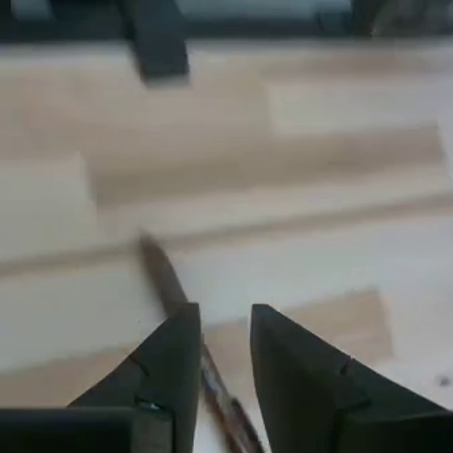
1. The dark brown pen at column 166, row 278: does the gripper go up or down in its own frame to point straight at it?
down
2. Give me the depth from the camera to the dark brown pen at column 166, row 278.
7.8 inches
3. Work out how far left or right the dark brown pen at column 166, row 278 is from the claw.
0.7 inches to the left
